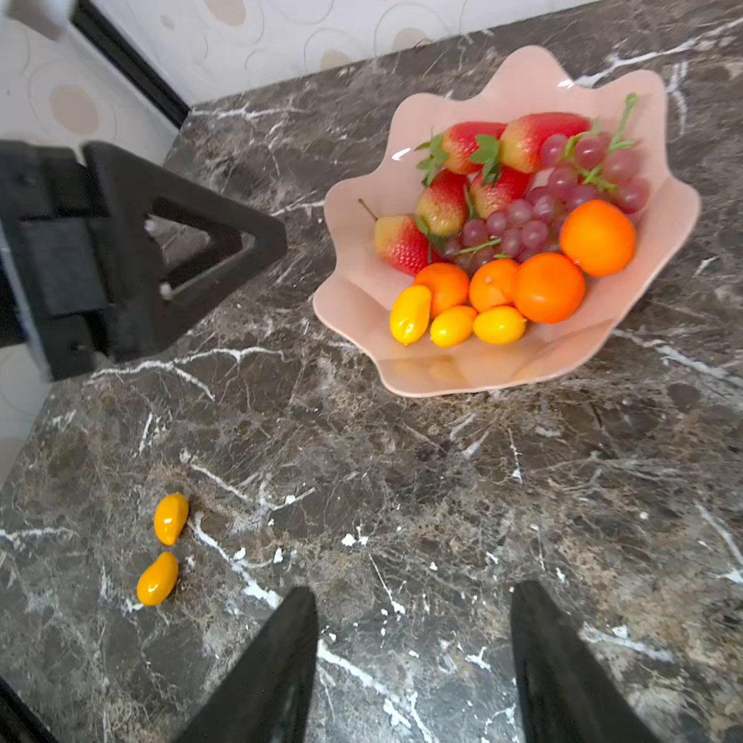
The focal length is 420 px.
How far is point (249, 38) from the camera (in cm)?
54.7
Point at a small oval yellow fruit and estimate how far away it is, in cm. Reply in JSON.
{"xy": [157, 581], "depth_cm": 33.8}
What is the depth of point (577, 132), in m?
0.278
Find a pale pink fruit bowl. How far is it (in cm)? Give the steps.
Pixel: (421, 369)
Edge pixels: (379, 373), (623, 75)
Size in the image = sqrt((623 - 379)**2 + (373 - 75)**2) = 385 px
Real size ~ 23.8 cm
Depth = focal length * real size / size in the image = 420 * 23.8 / 385 = 26.0 cm
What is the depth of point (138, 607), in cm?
36.1
